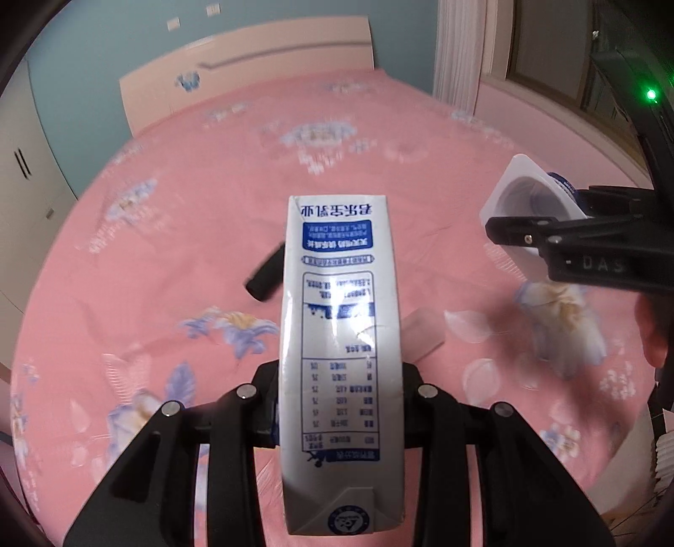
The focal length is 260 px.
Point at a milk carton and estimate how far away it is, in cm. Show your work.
Position in the image: (341, 357)
Opposite edges: (279, 365), (402, 364)
Size in the image = √((402 - 279)² + (365 - 364)²) = 123 px
Real size ≈ 3.5 cm
Depth = focal length · real size / size in the image = 260 · 3.5 / 123 = 7.4 cm
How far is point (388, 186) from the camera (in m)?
0.47
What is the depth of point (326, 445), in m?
0.06
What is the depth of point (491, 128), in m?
0.72
